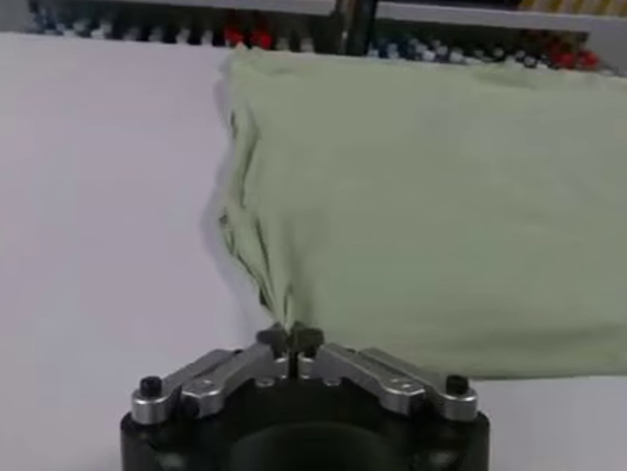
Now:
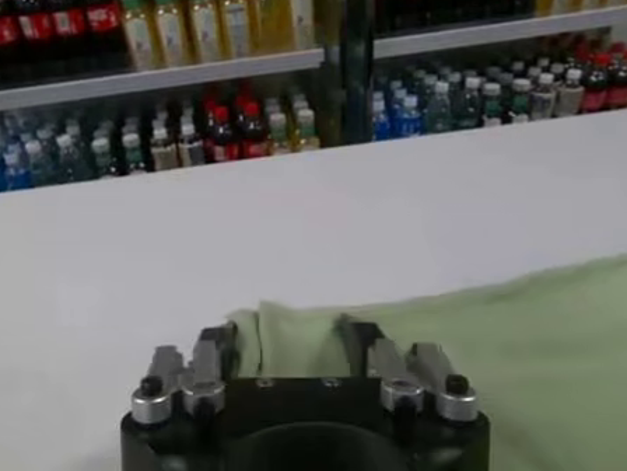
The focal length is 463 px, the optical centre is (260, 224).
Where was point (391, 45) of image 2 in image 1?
[393, 9]
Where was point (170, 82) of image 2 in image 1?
[199, 1]
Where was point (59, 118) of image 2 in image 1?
[93, 16]
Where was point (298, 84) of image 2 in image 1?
[308, 29]
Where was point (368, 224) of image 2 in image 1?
[336, 92]
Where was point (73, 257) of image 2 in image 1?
[150, 76]
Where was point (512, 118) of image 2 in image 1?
hidden
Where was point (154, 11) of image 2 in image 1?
out of view
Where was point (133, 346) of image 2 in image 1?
[191, 119]
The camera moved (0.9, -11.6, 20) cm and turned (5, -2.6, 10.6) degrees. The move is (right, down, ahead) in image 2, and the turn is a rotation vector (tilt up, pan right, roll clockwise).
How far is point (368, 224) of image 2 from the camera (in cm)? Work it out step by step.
Same point in image 1: (336, 92)
Lens distortion: small
With the camera's turn undone = (336, 92) rotated by (-5, 2.6, -10.6) degrees = (334, 120)
Shift in y = 120 − 224 = -104 px
Pixels from centre = 120 − 224 = -104 px
Depth = (focal length × move down − pixels from centre × move ahead) ÷ shift = (463 × (-11.6) − (-104) × 20) ÷ (-104) = (-5370.8 − (-2080)) ÷ (-104) = -3290.8 ÷ (-104) = 31.6 cm
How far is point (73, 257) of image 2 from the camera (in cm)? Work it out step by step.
Same point in image 1: (150, 76)
Lens distortion: small
With the camera's turn undone = (150, 76) rotated by (-5, 2.6, -10.6) degrees = (153, 140)
Shift in y = 140 − 257 = -117 px
Pixels from centre = 140 − 224 = -84 px
Depth = (focal length × move down − pixels from centre × move ahead) ÷ shift = (463 × (-11.6) − (-84) × 20) ÷ (-117) = (-5370.8 − (-1680)) ÷ (-117) = -3690.8 ÷ (-117) = 31.5 cm
